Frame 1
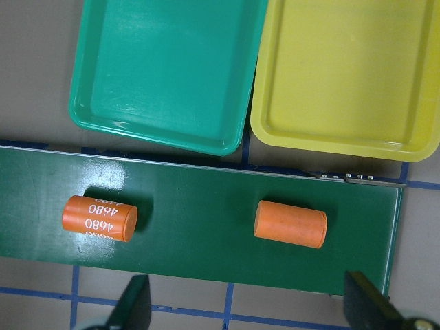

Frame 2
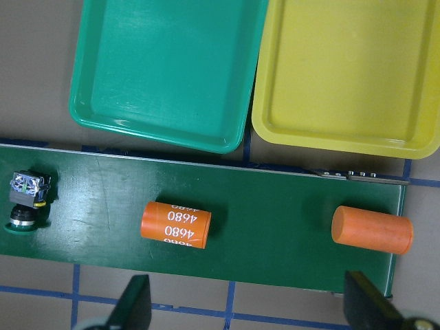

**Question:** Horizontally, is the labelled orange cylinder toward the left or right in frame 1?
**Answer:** right

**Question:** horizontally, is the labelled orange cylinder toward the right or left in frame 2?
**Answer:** right

